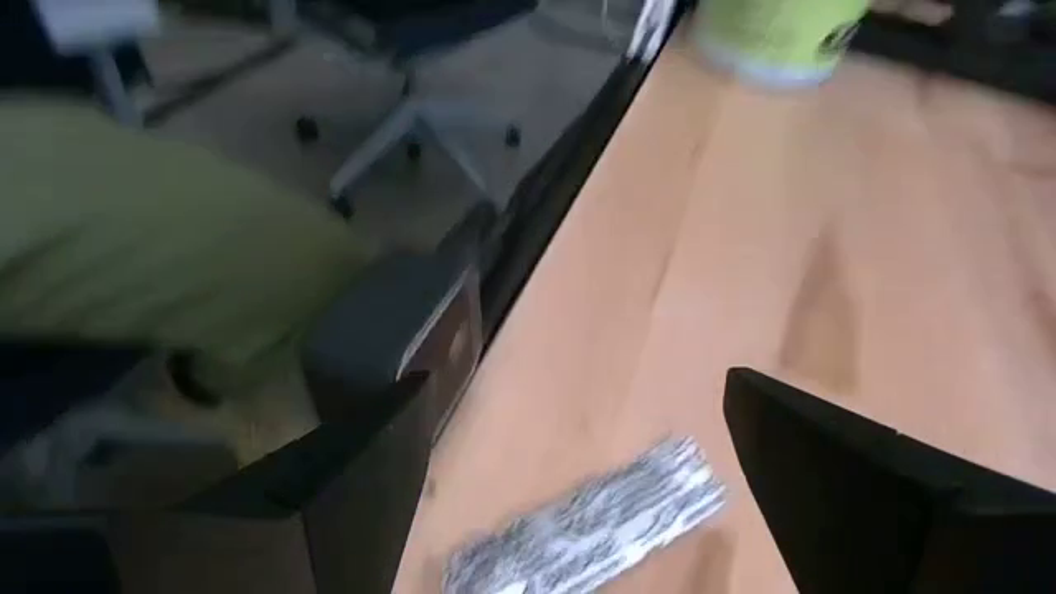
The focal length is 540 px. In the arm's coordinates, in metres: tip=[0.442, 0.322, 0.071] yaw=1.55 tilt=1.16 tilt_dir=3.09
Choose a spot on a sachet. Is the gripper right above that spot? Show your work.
Sachet: at (586, 515)
Where the gripper would land: (558, 524)
Error right in the image ~ 0.009 m
Error up in the image ~ 0.003 m
Image right, in the arm's axes = (cos(yaw), sin(yaw)) = (cos(1.55), sin(1.55)) = (0.021, 1.000)
Image up, in the arm's axes = (-sin(yaw), cos(yaw)) = (-1.000, 0.021)
Move = error right * image right + error up * image up = 0.009 * (0.021, 1.000) + 0.003 * (-1.000, 0.021) = (-0.003, 0.009) m
New position = tip + move = (0.442, 0.322) + (-0.003, 0.009) = (0.439, 0.331) m
Length of the move = sqrt((-0.003)**2 + 0.009**2) = 0.009 m
Lined up (within 0.02 m)? 0.009 < 0.02, so yes
